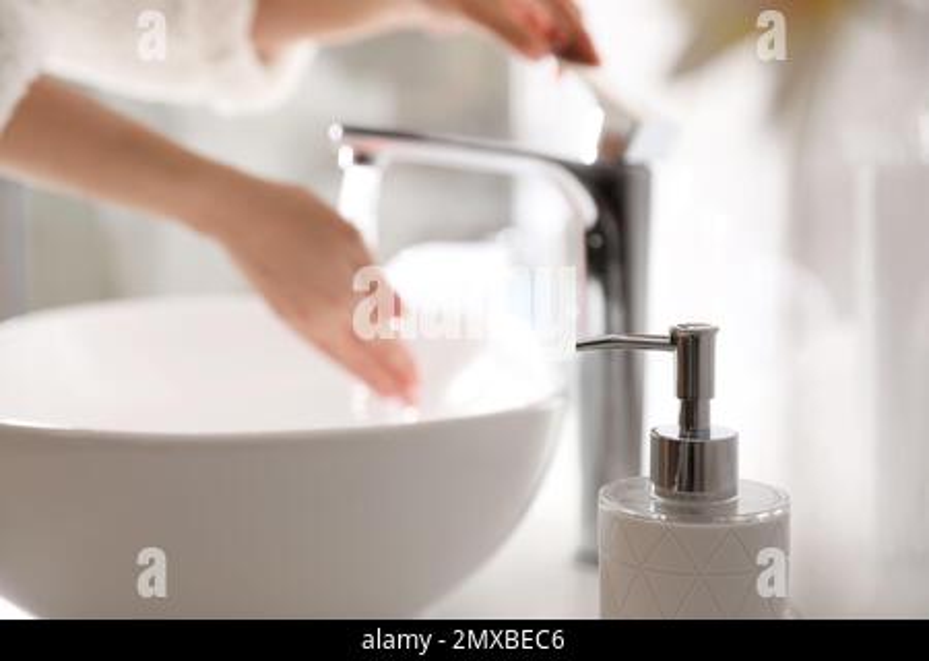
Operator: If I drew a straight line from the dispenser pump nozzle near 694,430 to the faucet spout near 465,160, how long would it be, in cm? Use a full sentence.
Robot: A string stretched from the dispenser pump nozzle near 694,430 to the faucet spout near 465,160 would measure 29.4cm.
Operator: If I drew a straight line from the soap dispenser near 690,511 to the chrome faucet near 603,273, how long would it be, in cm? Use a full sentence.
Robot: A string stretched from the soap dispenser near 690,511 to the chrome faucet near 603,273 would measure 26.1cm.
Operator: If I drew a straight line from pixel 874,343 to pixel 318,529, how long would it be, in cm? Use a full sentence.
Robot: A string stretched from pixel 874,343 to pixel 318,529 would measure 27.6cm.
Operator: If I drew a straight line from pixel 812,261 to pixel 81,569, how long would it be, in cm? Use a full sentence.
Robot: A string stretched from pixel 812,261 to pixel 81,569 would measure 38.7cm.
